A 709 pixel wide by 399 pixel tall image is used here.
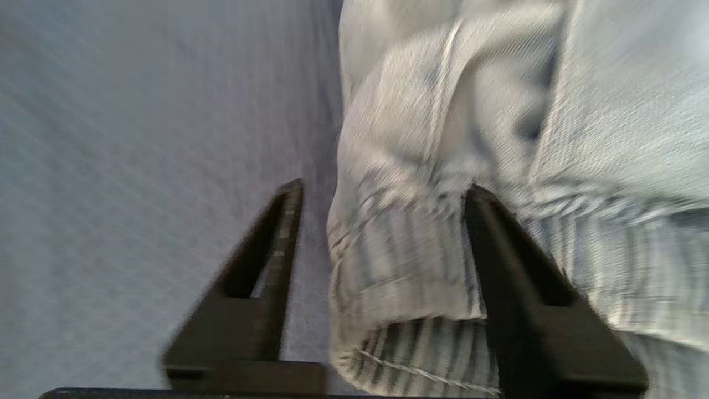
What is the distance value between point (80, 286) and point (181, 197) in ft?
0.182

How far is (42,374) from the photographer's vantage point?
0.149m

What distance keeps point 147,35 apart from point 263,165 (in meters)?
0.076

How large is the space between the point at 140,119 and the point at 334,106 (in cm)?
8.7

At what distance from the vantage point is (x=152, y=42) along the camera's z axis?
15.7 centimetres

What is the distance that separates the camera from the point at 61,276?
0.151 meters

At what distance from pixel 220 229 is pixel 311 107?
2.82 inches

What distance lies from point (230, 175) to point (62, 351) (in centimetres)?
10.2

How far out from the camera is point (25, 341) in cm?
14.8

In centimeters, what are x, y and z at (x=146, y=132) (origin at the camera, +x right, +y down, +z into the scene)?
(-9.3, -3.2, 15.7)

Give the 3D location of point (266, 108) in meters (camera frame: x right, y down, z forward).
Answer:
(-0.042, -0.045, 0.169)

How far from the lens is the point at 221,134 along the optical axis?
16.4cm

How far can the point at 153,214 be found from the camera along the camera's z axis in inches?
6.21

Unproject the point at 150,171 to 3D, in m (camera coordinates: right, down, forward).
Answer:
(-0.091, -0.015, 0.158)

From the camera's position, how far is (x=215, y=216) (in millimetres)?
163

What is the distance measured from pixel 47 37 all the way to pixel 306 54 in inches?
4.39

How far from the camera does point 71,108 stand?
15.4 cm

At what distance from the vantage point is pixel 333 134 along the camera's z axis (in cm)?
17.6
